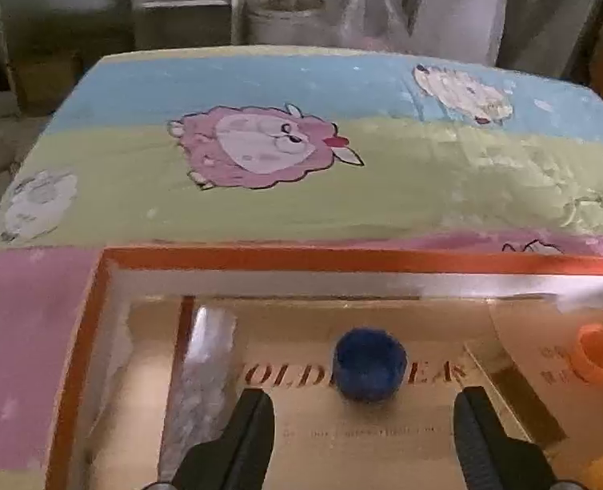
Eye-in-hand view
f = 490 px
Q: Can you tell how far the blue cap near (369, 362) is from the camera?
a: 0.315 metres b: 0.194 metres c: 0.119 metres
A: b: 0.194 metres
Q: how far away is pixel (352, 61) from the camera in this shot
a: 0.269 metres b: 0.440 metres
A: b: 0.440 metres
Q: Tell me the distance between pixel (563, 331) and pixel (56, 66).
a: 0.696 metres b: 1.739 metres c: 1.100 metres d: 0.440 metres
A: b: 1.739 metres
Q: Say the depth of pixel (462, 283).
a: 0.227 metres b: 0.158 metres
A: a: 0.227 metres
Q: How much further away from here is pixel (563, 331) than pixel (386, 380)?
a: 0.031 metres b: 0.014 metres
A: a: 0.031 metres
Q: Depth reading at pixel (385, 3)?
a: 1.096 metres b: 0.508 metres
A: a: 1.096 metres
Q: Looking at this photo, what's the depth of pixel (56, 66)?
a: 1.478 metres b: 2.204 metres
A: a: 1.478 metres
